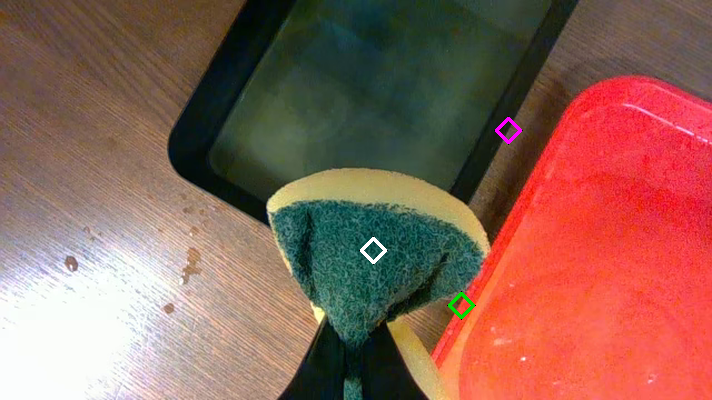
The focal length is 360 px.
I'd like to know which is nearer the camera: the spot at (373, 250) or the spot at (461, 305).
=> the spot at (373, 250)
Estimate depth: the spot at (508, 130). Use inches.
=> 10.2 in
